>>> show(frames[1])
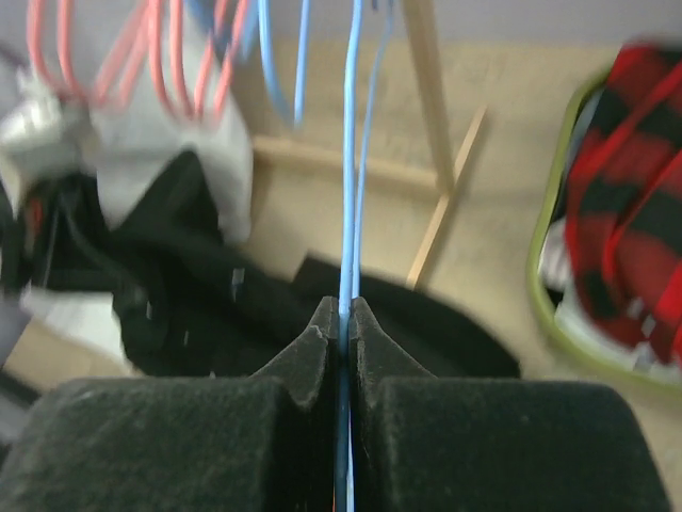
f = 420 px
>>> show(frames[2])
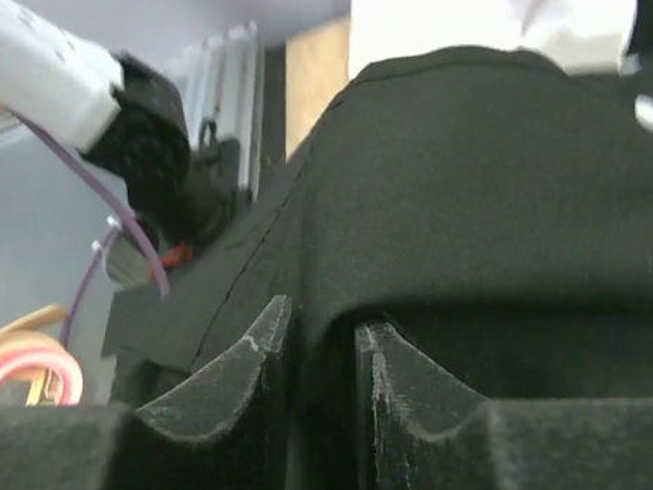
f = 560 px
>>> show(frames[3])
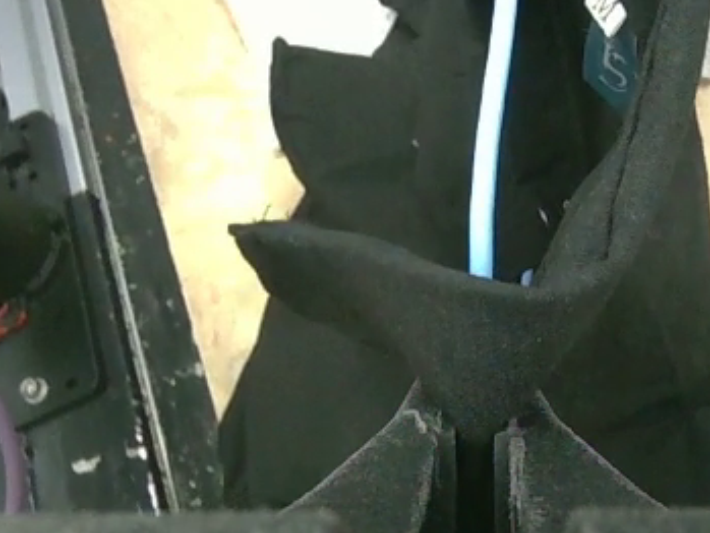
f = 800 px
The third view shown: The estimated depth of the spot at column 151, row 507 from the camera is 41 centimeters.
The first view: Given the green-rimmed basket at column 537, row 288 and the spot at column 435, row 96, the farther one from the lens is the spot at column 435, row 96.
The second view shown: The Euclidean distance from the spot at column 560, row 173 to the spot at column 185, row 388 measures 13 centimeters.
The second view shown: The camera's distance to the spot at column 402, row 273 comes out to 13 centimeters.
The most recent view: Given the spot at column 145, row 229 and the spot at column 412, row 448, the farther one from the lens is the spot at column 145, row 229.
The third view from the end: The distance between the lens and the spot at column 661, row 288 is 23 centimeters.
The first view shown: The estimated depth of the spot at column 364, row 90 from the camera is 65 centimeters.
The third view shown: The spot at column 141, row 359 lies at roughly 45 centimeters from the camera.
